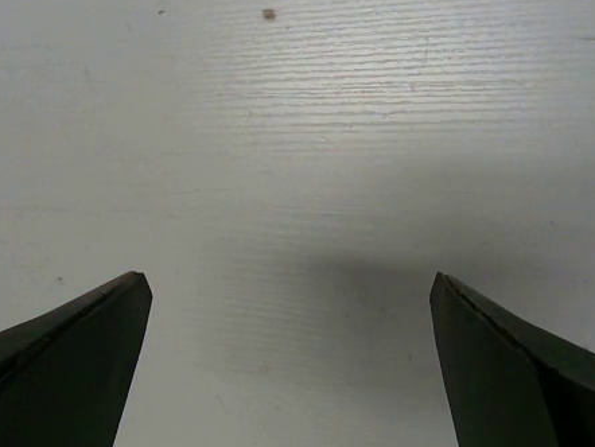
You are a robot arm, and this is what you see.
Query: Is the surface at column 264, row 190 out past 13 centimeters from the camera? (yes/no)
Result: yes
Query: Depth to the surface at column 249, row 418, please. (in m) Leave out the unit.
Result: 0.289
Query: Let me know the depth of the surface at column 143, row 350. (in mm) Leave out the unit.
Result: 297
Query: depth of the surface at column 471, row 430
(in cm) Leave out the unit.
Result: 11.4
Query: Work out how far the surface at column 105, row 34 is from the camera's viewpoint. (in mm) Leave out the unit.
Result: 270
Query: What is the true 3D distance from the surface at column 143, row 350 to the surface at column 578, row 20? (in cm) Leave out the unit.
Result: 27.0
